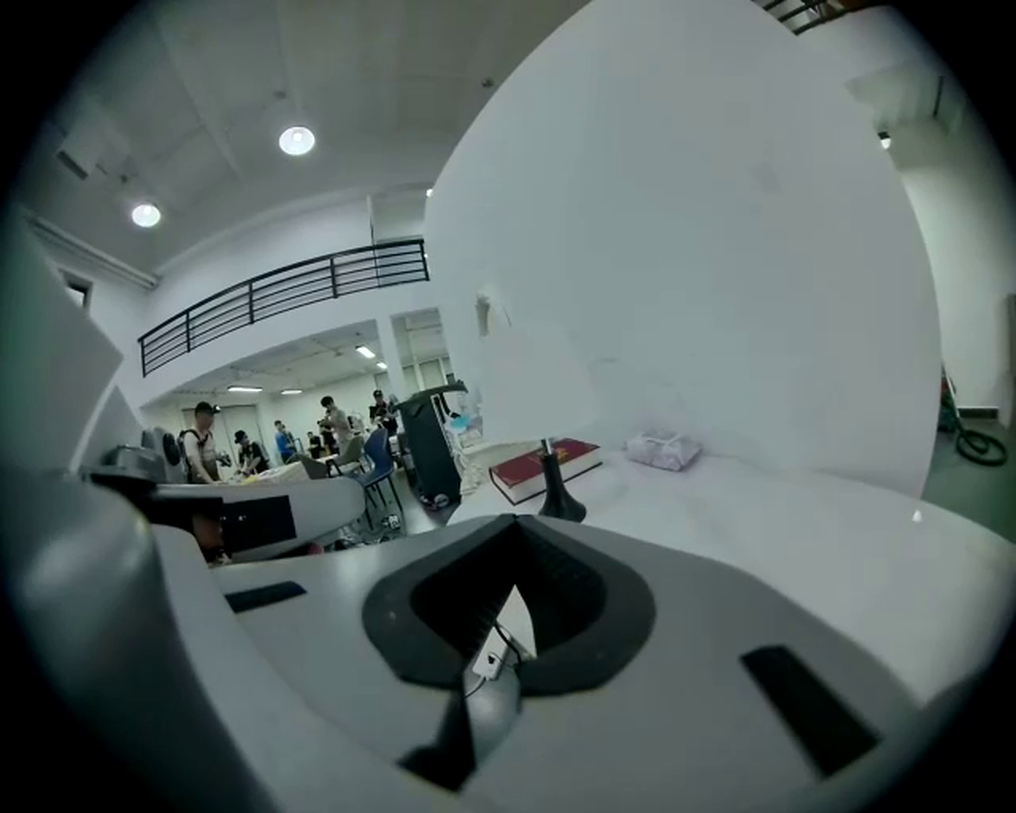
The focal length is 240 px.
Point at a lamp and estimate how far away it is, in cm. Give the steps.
Location: (537, 388)
Endpoints: (484, 423), (591, 423)
Apparent span = 591 - 484 = 107 px
Actual span ~ 17.2 cm
Distance from the camera = focal length * actual span / apparent span = 240 * 17.2 / 107 = 38.6 cm
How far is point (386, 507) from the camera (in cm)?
221.5
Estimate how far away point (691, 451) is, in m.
0.483
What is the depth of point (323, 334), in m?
3.182
